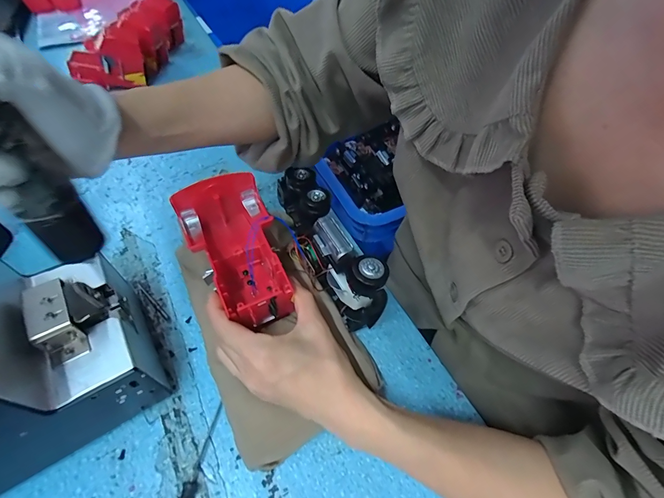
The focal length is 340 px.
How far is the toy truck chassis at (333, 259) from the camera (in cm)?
36.1
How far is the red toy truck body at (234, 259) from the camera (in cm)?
29.9
